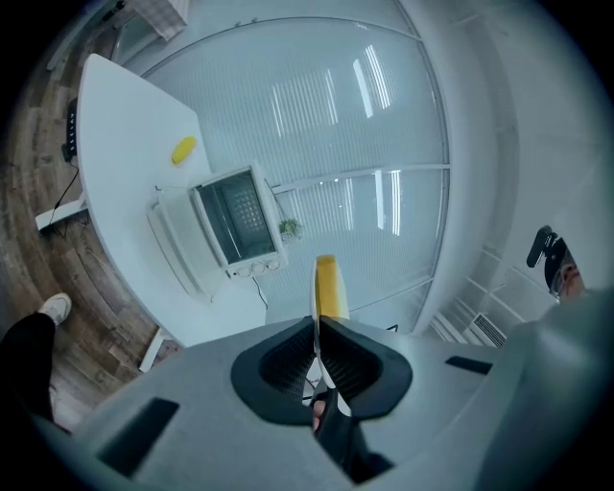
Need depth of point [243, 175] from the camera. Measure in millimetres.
Looks like 478 mm.
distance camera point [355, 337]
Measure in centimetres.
The camera is 7.0 cm from point [355, 337].
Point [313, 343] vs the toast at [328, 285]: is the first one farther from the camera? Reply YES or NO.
NO
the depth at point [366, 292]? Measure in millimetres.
Close to 1169 mm.
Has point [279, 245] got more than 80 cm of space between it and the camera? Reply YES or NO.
NO
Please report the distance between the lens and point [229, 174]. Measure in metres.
About 0.432 m from the camera.
